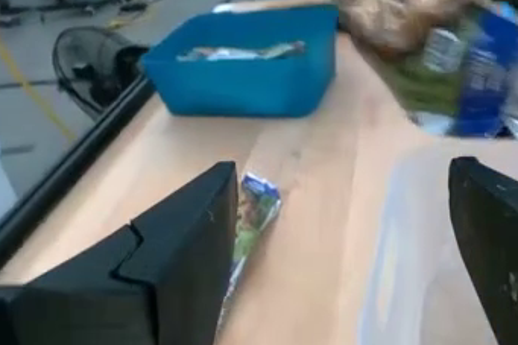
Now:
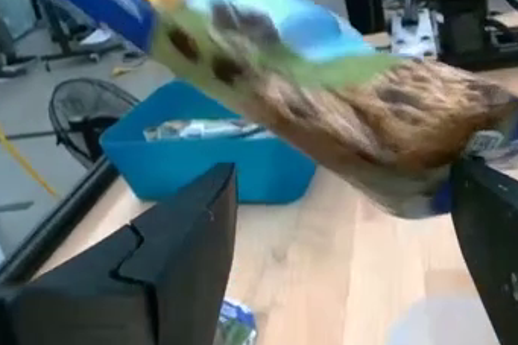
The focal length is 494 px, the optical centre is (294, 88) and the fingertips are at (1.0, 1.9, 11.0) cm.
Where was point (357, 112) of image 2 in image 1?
[378, 3]
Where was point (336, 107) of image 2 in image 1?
out of view
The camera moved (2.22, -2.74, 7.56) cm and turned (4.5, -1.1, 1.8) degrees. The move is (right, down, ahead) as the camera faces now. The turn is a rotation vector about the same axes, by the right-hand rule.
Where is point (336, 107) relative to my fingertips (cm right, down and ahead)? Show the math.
In image 1: out of view, so can't triangulate
Estimated depth ≈ 10.5 cm
Right of the camera = (x - centre x) * depth / focal length = (336 - 294) * 10.5 / 494 = 0.9 cm
Down from the camera = (y - centre y) * depth / focal length = (107 - 88) * 10.5 / 494 = 0.4 cm
From the fingertips = (right, down, depth) - fingertips = (0.9, 0.4, 10.5) - (1.0, 1.9, 11.0) = (-0.1, -1.5, -0.5) cm
Between the fingers? maybe
